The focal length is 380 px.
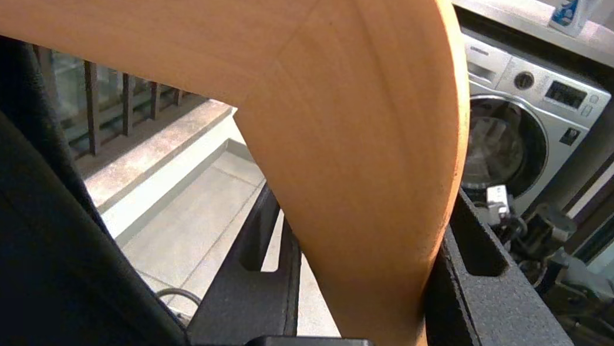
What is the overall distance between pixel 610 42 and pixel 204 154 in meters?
1.458

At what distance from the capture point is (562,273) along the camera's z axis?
478 millimetres

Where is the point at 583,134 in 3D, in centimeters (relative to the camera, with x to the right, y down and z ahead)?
(85.7, -11.9, 114.7)

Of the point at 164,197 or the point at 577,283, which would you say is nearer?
the point at 577,283

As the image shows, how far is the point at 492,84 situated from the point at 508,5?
13.74 inches

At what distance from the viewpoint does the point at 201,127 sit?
51.35 inches

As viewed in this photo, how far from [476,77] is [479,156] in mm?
285

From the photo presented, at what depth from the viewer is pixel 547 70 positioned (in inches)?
43.61

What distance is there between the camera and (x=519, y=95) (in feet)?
3.774

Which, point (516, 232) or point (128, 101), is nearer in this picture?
point (516, 232)

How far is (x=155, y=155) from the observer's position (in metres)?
1.118

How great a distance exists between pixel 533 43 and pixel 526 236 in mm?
1007

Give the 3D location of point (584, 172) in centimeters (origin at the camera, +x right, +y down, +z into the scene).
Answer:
(95.8, -0.2, 127.6)

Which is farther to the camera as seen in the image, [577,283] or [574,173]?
[574,173]

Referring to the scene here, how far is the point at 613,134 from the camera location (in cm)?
119.2

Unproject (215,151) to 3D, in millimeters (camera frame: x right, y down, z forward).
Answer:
(-338, -81, 1431)

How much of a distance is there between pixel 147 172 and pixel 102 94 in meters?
0.238

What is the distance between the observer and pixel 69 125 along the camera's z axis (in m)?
0.936

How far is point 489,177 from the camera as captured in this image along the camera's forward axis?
1.315m

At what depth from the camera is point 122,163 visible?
1059mm

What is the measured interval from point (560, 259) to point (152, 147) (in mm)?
1037
